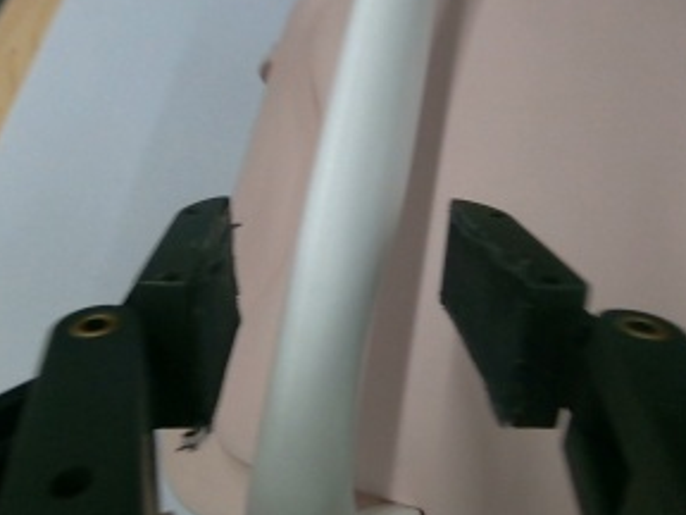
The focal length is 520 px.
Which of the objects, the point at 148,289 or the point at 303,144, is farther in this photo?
the point at 303,144

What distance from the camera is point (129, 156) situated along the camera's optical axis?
360mm

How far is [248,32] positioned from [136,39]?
3.53 inches

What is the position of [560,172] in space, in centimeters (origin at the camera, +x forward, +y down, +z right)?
(17.1, -2.7, 7.0)

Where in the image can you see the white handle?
(339, 237)

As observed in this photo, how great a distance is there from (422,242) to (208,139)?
24.4 centimetres

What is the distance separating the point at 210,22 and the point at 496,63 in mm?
292

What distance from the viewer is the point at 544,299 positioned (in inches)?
3.03

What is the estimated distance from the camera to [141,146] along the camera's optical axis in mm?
363

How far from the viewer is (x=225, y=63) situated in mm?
387

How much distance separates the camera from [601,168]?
169 millimetres

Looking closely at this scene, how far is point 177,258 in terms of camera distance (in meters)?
0.08

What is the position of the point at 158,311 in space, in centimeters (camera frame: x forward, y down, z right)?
(7.7, 0.8, -2.8)

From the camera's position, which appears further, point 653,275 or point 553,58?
point 553,58

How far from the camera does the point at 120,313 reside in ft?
0.24

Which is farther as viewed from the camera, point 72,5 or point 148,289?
point 72,5

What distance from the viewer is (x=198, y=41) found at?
0.39 m

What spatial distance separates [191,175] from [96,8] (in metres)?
0.18
